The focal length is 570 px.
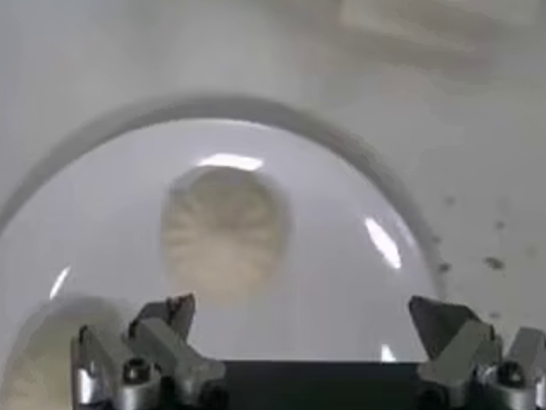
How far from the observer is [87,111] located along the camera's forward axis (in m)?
0.389

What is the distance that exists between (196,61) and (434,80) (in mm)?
184

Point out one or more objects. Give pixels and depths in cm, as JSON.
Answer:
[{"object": "plate", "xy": [21, 294], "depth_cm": 36.7}]

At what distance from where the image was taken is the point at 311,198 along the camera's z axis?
402mm

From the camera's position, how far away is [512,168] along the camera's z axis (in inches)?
17.33

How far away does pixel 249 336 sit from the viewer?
39.7 centimetres

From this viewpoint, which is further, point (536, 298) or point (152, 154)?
point (536, 298)

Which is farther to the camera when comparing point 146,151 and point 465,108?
point 465,108

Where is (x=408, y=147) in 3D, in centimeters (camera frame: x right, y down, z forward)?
(10.3, -4.4, 42.7)

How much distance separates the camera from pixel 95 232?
0.379 metres

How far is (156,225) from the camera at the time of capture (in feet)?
1.271

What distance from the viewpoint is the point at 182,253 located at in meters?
0.391

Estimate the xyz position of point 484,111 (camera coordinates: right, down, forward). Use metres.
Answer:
(0.166, -0.073, 0.439)

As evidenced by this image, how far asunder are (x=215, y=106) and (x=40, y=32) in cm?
13.1

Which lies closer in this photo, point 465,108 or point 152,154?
point 152,154

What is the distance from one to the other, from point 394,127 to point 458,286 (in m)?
0.129

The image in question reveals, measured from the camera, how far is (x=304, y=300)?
404mm

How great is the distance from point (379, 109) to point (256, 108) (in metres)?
0.094
